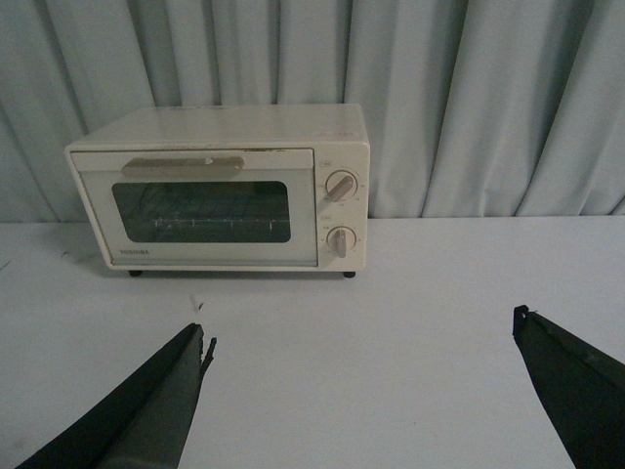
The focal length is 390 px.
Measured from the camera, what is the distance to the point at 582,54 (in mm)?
498

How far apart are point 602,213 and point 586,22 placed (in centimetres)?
31.3

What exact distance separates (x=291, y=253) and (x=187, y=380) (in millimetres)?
388

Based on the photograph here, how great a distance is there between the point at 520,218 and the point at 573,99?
21.3 centimetres

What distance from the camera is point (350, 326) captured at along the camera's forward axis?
1.466 ft

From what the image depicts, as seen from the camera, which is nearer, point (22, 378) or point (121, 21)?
point (22, 378)

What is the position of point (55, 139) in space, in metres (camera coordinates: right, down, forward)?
(-0.392, -0.152, 0.587)

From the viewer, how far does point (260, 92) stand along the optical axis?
54.7 cm

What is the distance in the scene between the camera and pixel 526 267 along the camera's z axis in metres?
0.544

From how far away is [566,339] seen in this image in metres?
0.084

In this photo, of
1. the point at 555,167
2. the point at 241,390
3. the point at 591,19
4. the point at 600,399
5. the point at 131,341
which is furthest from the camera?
the point at 555,167

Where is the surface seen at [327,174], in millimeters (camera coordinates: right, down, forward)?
(16, -70, 422)

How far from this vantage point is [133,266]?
1.658 ft

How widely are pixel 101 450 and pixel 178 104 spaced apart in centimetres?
59.0

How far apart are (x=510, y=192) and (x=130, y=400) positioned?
667 millimetres

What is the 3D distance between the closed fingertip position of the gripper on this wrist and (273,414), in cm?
28.7

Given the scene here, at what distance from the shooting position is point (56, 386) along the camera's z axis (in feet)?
1.236

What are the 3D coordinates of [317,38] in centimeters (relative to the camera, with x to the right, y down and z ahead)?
(0.7, -26.2, 50.5)

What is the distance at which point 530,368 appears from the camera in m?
0.094

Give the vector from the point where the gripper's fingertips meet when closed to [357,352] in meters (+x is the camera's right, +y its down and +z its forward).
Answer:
(0.040, 0.097, 0.312)

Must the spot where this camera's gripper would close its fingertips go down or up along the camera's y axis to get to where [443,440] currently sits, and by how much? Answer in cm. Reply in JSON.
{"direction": "down", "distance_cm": 14.8}

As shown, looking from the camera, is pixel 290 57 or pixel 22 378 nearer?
pixel 22 378

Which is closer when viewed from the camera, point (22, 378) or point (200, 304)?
point (22, 378)

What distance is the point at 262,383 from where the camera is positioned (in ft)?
1.243

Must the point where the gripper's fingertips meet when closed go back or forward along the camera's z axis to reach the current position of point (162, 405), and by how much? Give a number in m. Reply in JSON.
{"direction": "back", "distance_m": 0.023}

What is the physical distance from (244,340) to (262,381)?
0.207 feet

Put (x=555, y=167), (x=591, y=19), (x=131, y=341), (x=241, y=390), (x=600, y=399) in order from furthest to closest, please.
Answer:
(x=555, y=167) → (x=591, y=19) → (x=131, y=341) → (x=241, y=390) → (x=600, y=399)
